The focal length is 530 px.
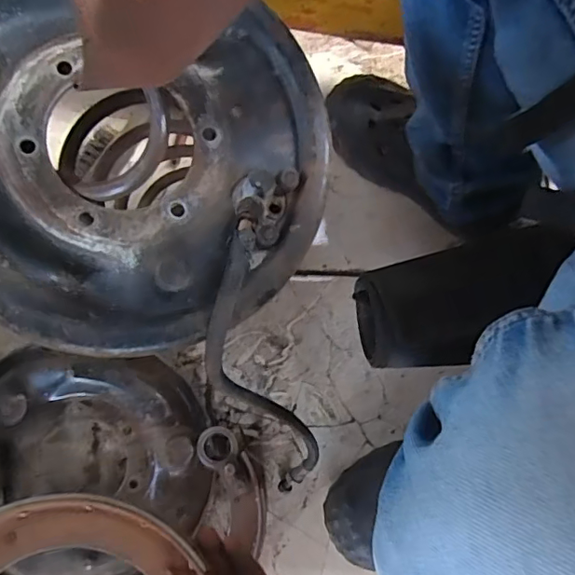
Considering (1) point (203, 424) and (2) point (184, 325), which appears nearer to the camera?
(2) point (184, 325)

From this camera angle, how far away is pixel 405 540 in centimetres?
18.3

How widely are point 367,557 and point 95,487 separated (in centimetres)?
29.4

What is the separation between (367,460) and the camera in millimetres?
564

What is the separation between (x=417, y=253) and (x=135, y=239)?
391 millimetres

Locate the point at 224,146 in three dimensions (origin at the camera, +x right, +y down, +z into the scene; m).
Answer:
(-0.042, -0.092, 0.367)

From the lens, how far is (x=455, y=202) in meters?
0.545

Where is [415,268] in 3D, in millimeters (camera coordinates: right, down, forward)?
(114, -14, 477)

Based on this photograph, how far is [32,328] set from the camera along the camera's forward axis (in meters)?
0.312

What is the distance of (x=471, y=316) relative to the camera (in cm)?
42.4

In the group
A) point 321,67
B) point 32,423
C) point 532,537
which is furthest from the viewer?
point 321,67

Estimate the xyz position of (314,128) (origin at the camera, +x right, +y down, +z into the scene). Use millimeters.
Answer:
(18, -106, 374)

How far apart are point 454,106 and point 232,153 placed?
0.788 ft

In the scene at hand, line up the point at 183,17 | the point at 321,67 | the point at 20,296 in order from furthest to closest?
the point at 321,67, the point at 20,296, the point at 183,17

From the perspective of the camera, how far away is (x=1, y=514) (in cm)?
36.5

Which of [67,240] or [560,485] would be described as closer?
[560,485]

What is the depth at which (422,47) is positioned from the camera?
478 mm

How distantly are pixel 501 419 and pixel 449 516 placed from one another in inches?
1.55

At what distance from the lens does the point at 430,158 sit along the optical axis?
55.4 centimetres

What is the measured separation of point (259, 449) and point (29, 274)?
0.332 m

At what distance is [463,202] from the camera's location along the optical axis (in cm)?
54.2

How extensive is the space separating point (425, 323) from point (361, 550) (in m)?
0.246

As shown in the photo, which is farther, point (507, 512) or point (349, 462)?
point (349, 462)
